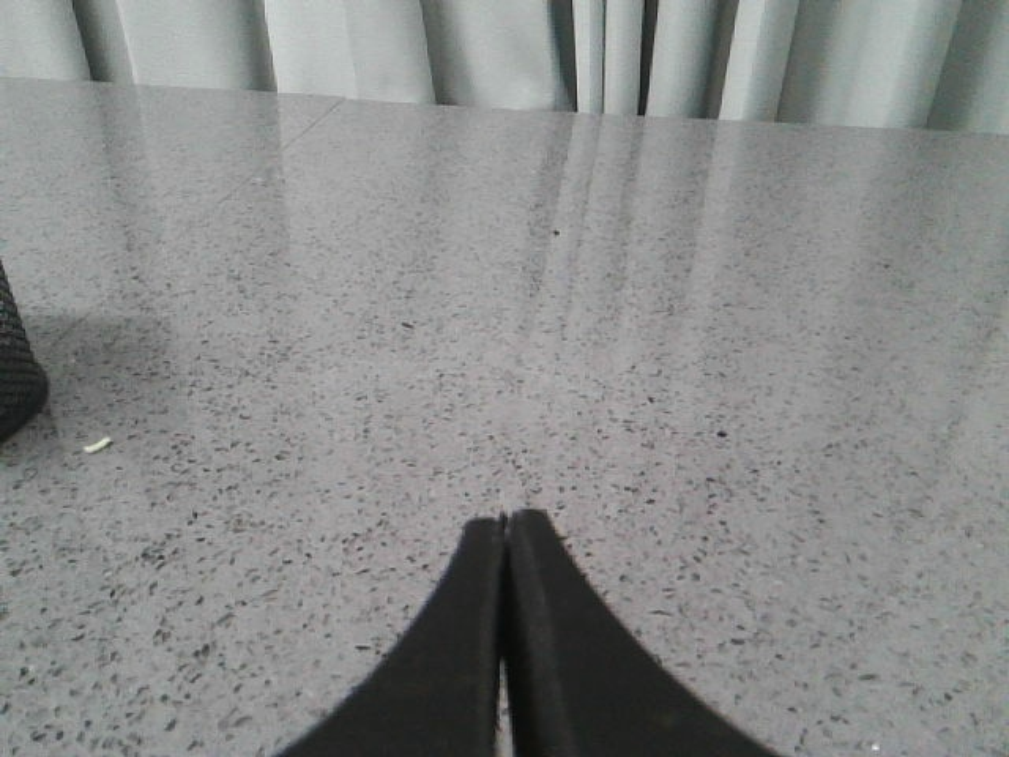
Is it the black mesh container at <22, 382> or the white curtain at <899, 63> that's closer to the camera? the black mesh container
